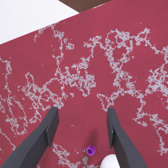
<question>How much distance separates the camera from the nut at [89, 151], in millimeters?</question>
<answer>212 mm.</answer>
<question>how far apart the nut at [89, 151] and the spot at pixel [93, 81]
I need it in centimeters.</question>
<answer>11.4 cm.</answer>
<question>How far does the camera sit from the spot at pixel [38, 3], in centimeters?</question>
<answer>108.3 cm.</answer>
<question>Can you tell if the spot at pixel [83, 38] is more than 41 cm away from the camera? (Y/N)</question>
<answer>N.</answer>
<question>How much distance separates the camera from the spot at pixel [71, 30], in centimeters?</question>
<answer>19.5 cm.</answer>
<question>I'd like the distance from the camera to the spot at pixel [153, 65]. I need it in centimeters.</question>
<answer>15.0 cm.</answer>
